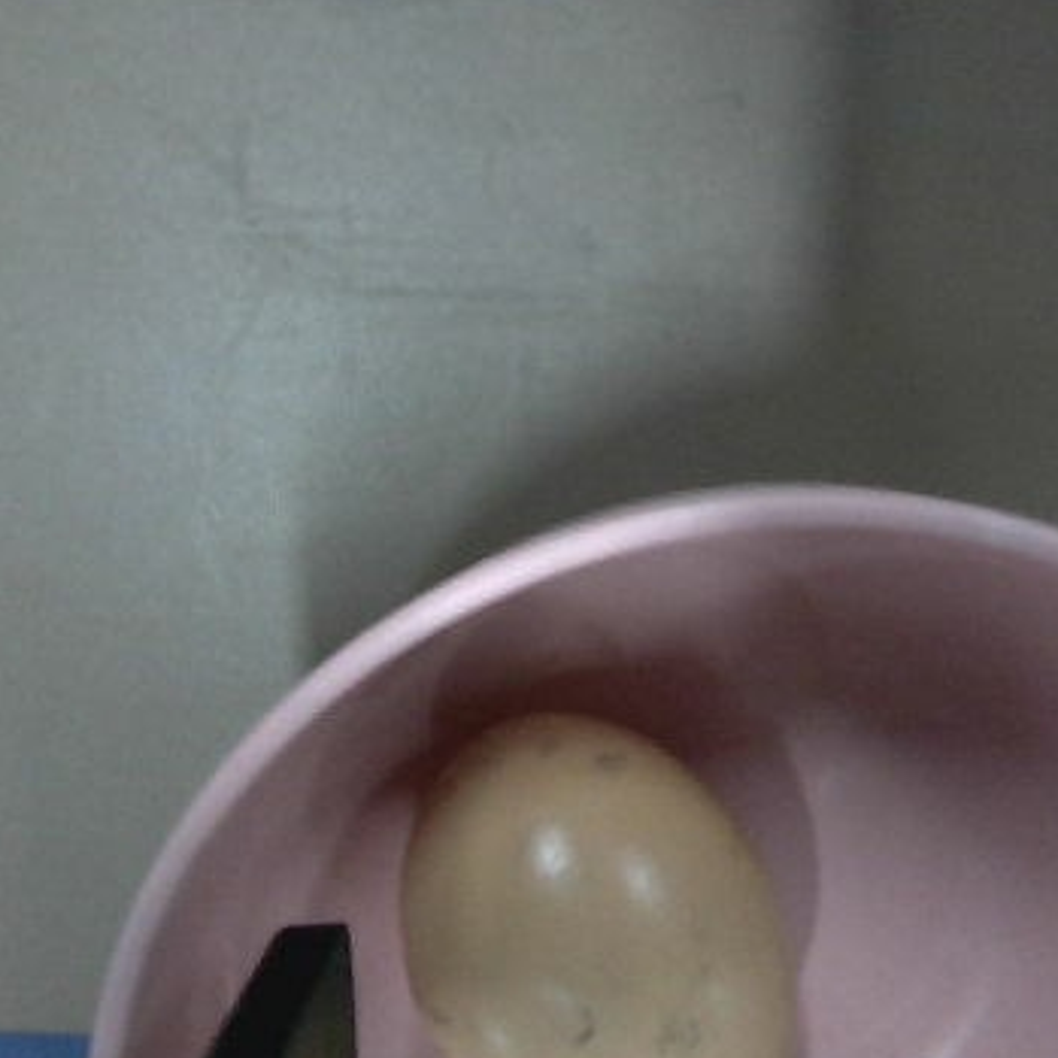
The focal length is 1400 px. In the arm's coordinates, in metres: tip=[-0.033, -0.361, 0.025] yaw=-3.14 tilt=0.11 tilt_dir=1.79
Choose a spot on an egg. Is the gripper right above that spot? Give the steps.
Egg: at (595, 941)
Going straight down, the gripper lands at: (768, 950)
Offset right in the image ≈ -0.020 m
Offset up in the image ≈ 0.006 m
Image right, in the arm's axes = (cos(yaw), sin(yaw)) = (cos(-3.14), sin(-3.14)) = (-1.000, -0.002)
Image up, in the arm's axes = (-sin(yaw), cos(yaw)) = (0.002, -1.000)
Move = offset right · image right + offset up · image up = -0.020 · (-1.000, -0.002) + 0.006 · (0.002, -1.000) = (0.020, -0.006) m
New position = tip + move = (-0.033, -0.361) + (0.020, -0.006) = (-0.013, -0.367) m
Distance to move = √(0.020² + (-0.006)²) = 0.021 m
Lined up (within 0.02 m)? 0.021 ≥ 0.02, so no
